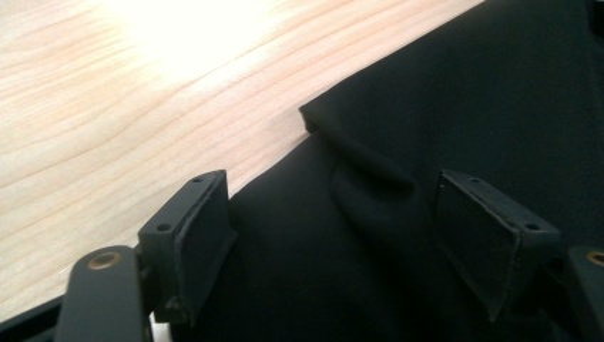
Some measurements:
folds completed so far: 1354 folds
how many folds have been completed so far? 1354 folds have been completed so far.
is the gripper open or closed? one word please open
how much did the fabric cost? can't tell from a photo
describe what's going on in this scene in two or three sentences a dark, wrinkled piece of fabric lies on a light wood-grain surface, with a fold sticking up near the middle. two dark gripper fingers are spread apart at the lower left and right. a bright glare shows on the wood near the top left.
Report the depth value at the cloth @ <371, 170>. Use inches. 4.5 inches
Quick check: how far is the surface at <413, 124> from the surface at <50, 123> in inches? 6.1 inches
